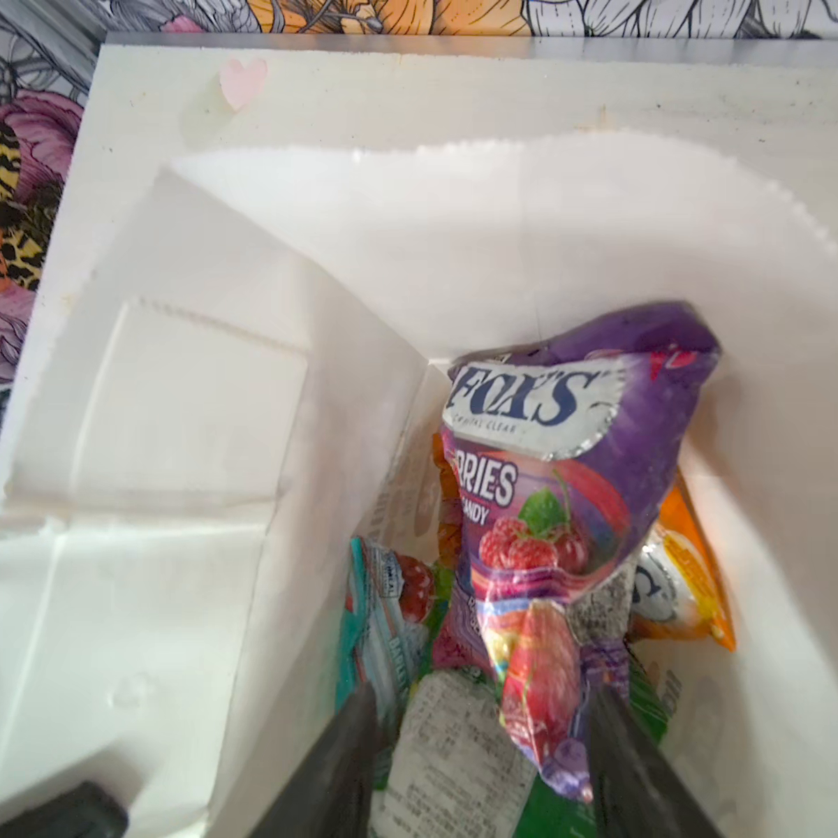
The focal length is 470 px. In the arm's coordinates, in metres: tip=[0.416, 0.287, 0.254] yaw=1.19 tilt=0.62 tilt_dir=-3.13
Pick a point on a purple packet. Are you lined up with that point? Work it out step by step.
Purple packet: pixel (549, 472)
Spot straight below the gripper: (507, 659)
Error right in the image ≈ 0.012 m
Error up in the image ≈ 0.046 m
Image right, in the arm's axes = (cos(yaw), sin(yaw)) = (cos(1.19), sin(1.19)) = (0.372, 0.928)
Image up, in the arm's axes = (-sin(yaw), cos(yaw)) = (-0.928, 0.372)
Move = error right * image right + error up * image up = 0.012 * (0.372, 0.928) + 0.046 * (-0.928, 0.372) = (-0.038, 0.028) m
Goal = tip + move = (0.416, 0.287) + (-0.038, 0.028) = (0.378, 0.315) m
Distance to move = sqrt((-0.038)^2 + 0.028^2) = 0.047 m
Lined up (within 0.02 m)? 0.047 >= 0.02, so no
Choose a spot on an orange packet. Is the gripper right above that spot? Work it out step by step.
Orange packet: pixel (687, 580)
Spot straight below the gripper: (507, 659)
Error right in the image ≈ 0.051 m
Error up in the image ≈ 0.014 m
Image right, in the arm's axes = (cos(yaw), sin(yaw)) = (cos(1.19), sin(1.19)) = (0.372, 0.928)
Image up, in the arm's axes = (-sin(yaw), cos(yaw)) = (-0.928, 0.372)
Move = error right * image right + error up * image up = 0.051 * (0.372, 0.928) + 0.014 * (-0.928, 0.372) = (0.006, 0.053) m
Goal = tip + move = (0.416, 0.287) + (0.006, 0.053) = (0.422, 0.340) m
Distance to move = sqrt(0.006^2 + 0.053^2) = 0.053 m
Lined up (within 0.02 m)? 0.053 >= 0.02, so no
